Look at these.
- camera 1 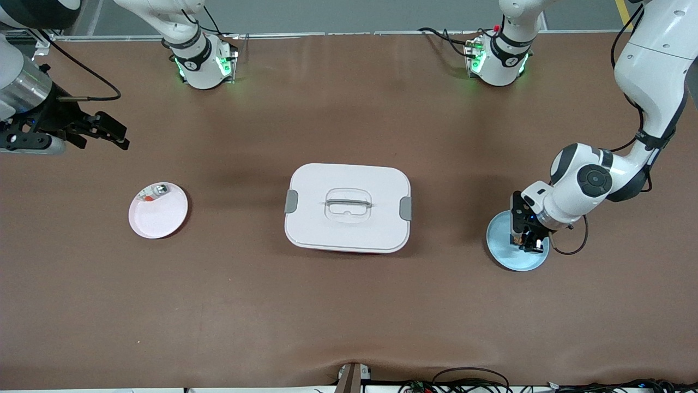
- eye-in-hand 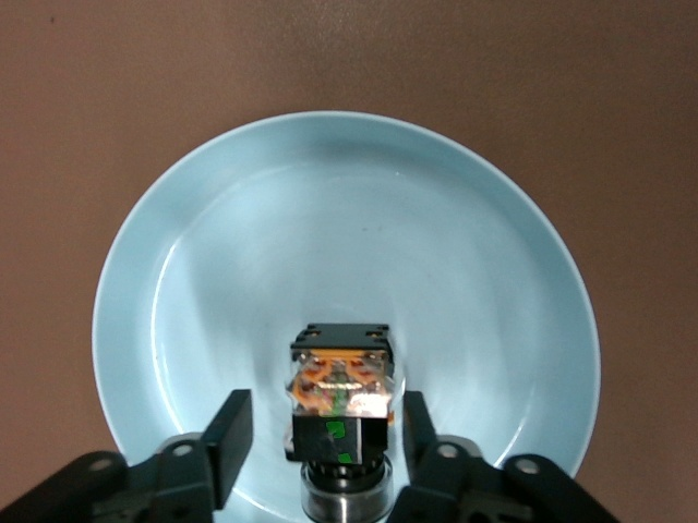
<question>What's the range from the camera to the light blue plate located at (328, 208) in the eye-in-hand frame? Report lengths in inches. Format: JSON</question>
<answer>{"estimate_in": 6.2}</answer>
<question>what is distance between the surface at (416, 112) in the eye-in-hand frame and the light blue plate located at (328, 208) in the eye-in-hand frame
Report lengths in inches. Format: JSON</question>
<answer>{"estimate_in": 1.9}</answer>
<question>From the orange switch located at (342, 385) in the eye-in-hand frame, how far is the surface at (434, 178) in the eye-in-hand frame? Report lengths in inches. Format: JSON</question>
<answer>{"estimate_in": 3.0}</answer>
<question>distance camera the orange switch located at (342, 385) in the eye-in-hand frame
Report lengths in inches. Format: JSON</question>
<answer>{"estimate_in": 5.5}</answer>
